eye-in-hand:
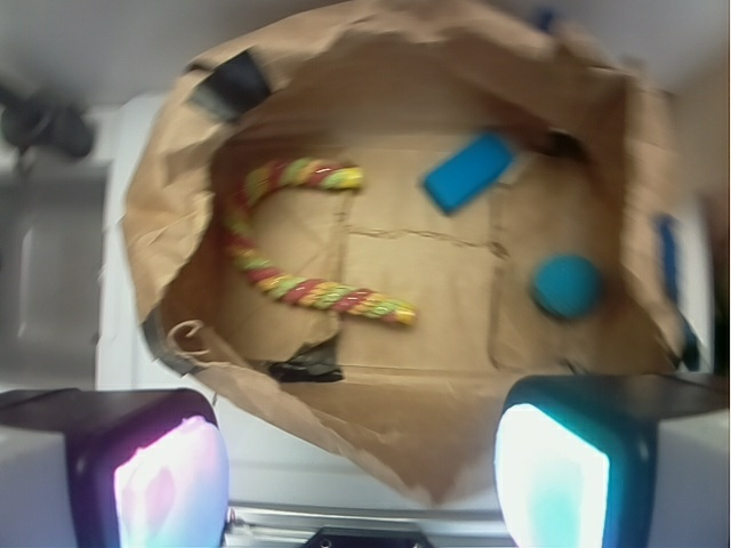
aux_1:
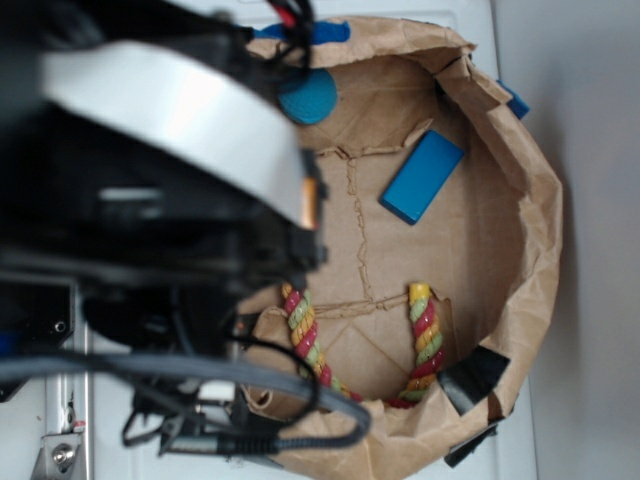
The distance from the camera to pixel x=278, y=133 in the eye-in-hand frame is 258mm.
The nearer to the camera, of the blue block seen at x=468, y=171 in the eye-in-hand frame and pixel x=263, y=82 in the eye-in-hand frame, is pixel x=263, y=82 in the eye-in-hand frame.
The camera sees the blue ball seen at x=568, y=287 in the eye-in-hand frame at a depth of 225mm.
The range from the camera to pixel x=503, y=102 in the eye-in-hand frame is 242mm.
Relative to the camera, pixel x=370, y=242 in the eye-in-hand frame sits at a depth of 252mm.
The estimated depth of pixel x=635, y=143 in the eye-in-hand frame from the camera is 151mm.
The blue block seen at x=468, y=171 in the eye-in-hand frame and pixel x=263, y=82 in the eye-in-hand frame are 142mm apart.
